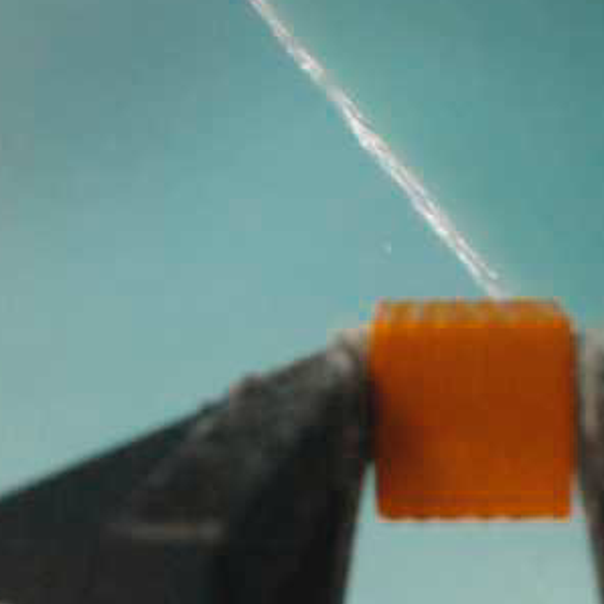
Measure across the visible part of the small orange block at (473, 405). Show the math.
Real size ≈ 2.5 cm
Edge pixels: (471, 302), (476, 519)
Size in the image = √((476 − 471)² + (519 − 302)²) = 217 px
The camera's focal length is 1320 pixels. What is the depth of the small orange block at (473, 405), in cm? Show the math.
Depth = focal length × real size / size in the image = 1320 × 2.5 / 217 = 15.2 cm
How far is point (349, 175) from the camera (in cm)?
36.2
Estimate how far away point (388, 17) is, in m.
0.366
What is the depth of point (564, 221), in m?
0.363
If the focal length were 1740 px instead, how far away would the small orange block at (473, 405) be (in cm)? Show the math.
Depth = focal length × real size / size in the image = 1740 × 2.5 / 217 = 20.0 cm
